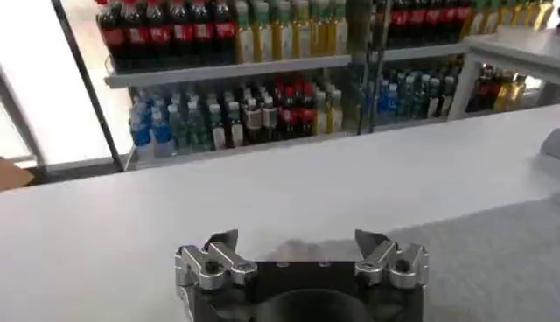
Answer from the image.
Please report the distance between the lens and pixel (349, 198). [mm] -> 302 mm
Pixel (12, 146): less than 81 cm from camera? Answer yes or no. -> no
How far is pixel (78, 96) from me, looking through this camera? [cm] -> 155.4 cm
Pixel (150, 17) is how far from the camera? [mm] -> 921 mm
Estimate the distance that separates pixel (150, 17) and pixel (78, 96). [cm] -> 93.6 cm
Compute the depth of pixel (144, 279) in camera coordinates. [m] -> 0.227 m
